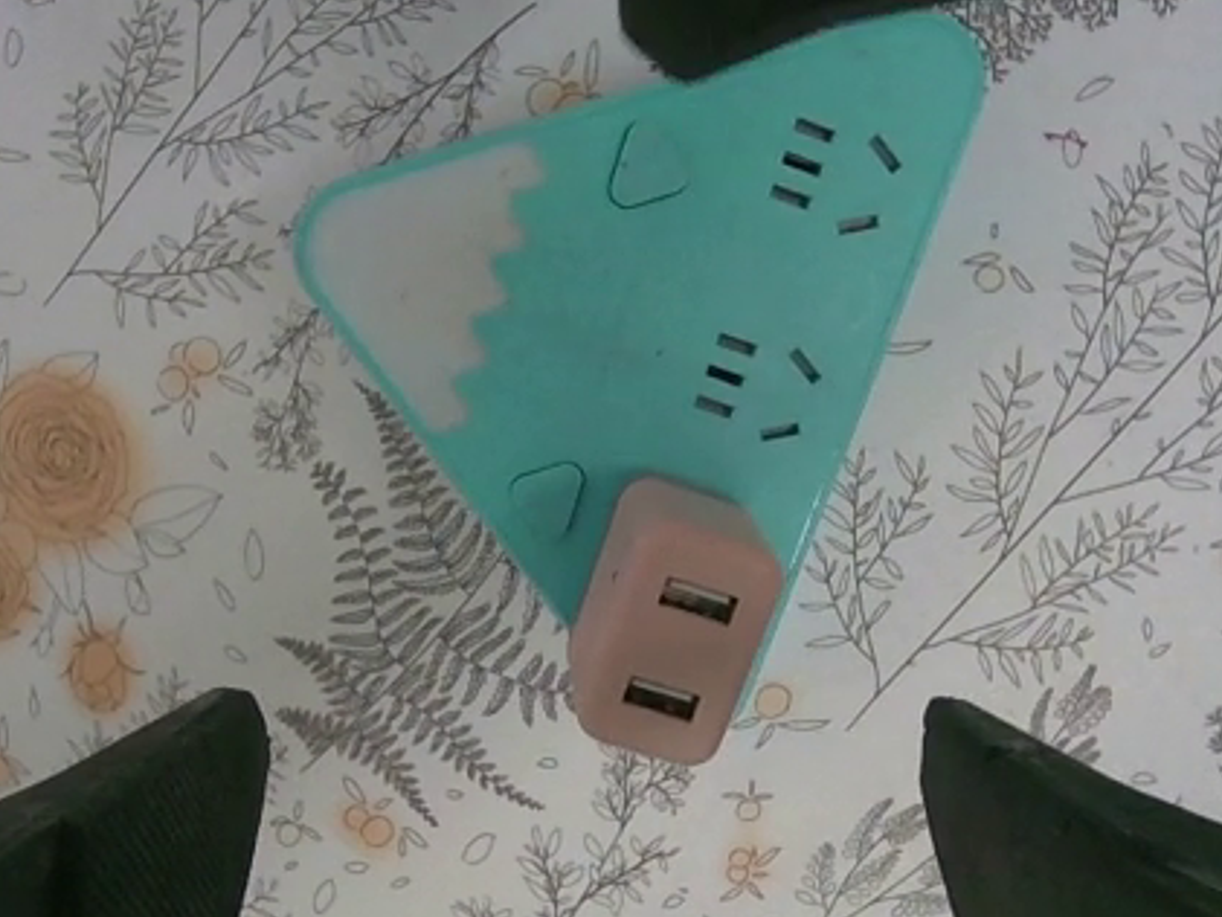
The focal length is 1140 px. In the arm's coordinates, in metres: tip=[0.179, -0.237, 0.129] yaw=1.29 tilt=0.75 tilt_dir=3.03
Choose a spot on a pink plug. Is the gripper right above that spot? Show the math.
Pink plug: pixel (657, 625)
Where the gripper would land: (628, 655)
Gap right in the picture ~ 0.005 m
Gap up in the picture ~ 0.006 m
Picture right, in the arm's axes = (cos(yaw), sin(yaw)) = (cos(1.29), sin(1.29)) = (0.277, 0.961)
Picture up, in the arm's axes = (-sin(yaw), cos(yaw)) = (-0.961, 0.277)
Move = gap right * picture right + gap up * picture up = 0.005 * (0.277, 0.961) + 0.006 * (-0.961, 0.277) = (-0.004, 0.006) m
Goal = tip + move = (0.179, -0.237) + (-0.004, 0.006) = (0.175, -0.231) m
Length of the move = sqrt((-0.004)**2 + 0.006**2) = 0.007 m
Lined up (within 0.02 m)? 0.007 < 0.02, so yes
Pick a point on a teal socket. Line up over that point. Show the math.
Teal socket: pixel (648, 282)
Where the gripper would land: (628, 655)
Gap right in the picture ~ -0.001 m
Gap up in the picture ~ 0.065 m
Picture right, in the arm's axes = (cos(yaw), sin(yaw)) = (cos(1.29), sin(1.29)) = (0.277, 0.961)
Picture up, in the arm's axes = (-sin(yaw), cos(yaw)) = (-0.961, 0.277)
Move = gap right * picture right + gap up * picture up = -0.001 * (0.277, 0.961) + 0.065 * (-0.961, 0.277) = (-0.063, 0.017) m
Goal = tip + move = (0.179, -0.237) + (-0.063, 0.017) = (0.116, -0.220) m
Length of the move = sqrt((-0.063)**2 + 0.017**2) = 0.065 m
Lined up already (within 0.02 m)? 0.065 >= 0.02, so no
